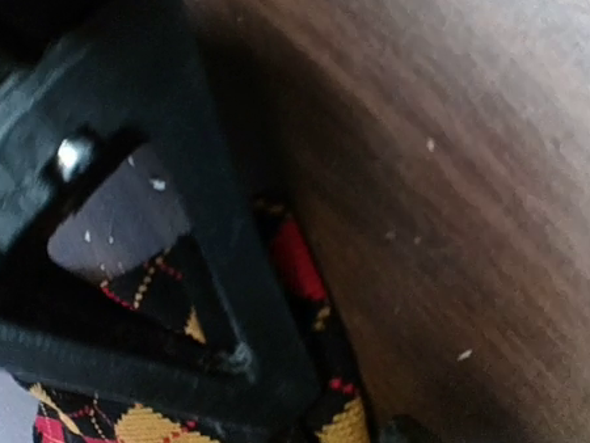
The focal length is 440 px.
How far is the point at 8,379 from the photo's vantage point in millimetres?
247

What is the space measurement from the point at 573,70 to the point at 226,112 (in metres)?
0.075

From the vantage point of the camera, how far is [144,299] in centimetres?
12.3

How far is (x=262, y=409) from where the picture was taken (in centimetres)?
8.0

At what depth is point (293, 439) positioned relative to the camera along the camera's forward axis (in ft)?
0.266

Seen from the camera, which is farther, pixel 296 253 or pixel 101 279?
pixel 101 279

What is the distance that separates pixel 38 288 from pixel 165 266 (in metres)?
0.047

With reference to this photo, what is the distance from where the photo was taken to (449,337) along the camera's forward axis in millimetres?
83

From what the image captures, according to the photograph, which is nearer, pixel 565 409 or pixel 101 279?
pixel 565 409

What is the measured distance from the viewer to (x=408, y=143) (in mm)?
80

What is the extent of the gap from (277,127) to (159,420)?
0.096m

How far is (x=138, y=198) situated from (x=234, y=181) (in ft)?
0.230

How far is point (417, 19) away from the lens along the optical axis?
7.4cm

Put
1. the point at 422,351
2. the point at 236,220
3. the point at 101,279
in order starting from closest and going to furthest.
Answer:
the point at 236,220 → the point at 422,351 → the point at 101,279

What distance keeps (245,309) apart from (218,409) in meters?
0.021

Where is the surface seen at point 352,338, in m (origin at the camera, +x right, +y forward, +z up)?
(0.012, 0.095, -0.026)

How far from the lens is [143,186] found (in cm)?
12.2

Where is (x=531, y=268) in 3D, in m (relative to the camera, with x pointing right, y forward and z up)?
(0.043, 0.072, -0.009)

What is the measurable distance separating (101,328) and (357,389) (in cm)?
5.5

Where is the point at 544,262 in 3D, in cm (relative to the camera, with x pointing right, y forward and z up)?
(4.5, 7.0, -0.8)

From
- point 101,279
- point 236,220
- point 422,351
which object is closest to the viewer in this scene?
point 236,220

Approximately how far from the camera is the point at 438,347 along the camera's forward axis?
0.278 feet

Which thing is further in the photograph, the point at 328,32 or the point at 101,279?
the point at 101,279
